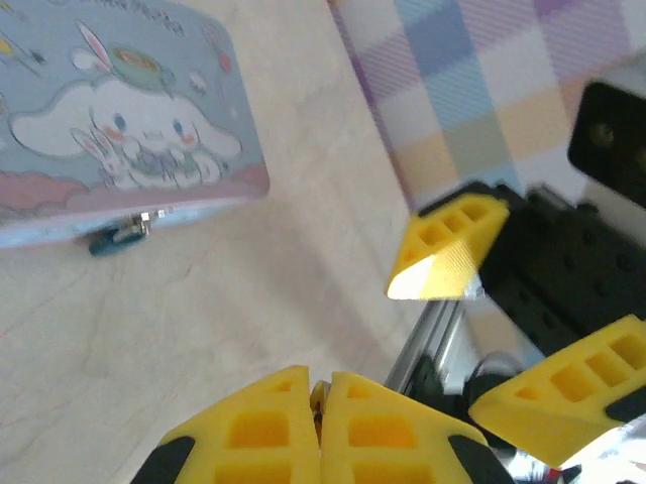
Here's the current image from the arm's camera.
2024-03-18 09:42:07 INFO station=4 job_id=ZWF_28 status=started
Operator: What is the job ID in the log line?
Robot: ZWF_28
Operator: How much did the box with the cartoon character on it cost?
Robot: Can't tell from the photo.
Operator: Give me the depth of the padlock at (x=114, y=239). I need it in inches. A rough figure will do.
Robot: Approx. 9 in
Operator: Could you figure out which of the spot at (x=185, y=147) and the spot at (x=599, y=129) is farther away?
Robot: The spot at (x=185, y=147)
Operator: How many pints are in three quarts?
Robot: Six pints
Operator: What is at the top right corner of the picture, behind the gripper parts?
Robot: A checkered cloth
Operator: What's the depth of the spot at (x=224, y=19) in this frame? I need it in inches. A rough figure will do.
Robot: Approx. 16 in
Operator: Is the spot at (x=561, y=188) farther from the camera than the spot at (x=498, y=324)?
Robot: Nope
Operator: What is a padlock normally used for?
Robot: It is used to lock something shut so that others can't open it.
